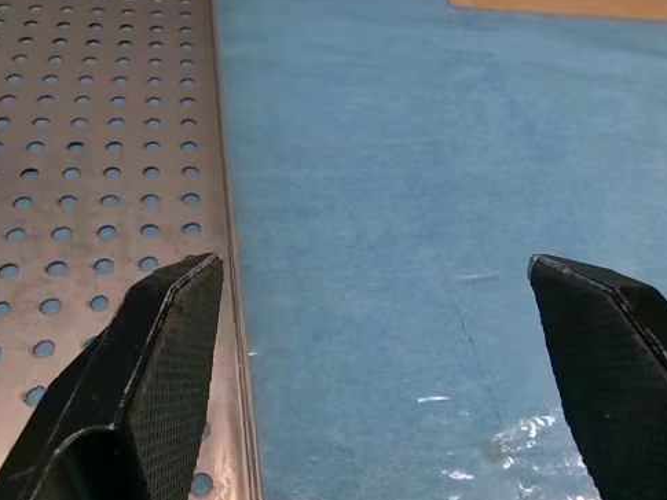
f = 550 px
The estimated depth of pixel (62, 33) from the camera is 25.4 centimeters.
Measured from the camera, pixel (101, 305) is 17.6 centimeters away.
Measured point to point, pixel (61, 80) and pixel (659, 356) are 24.8 centimeters apart.
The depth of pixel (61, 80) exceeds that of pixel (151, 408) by 16.7 centimeters.
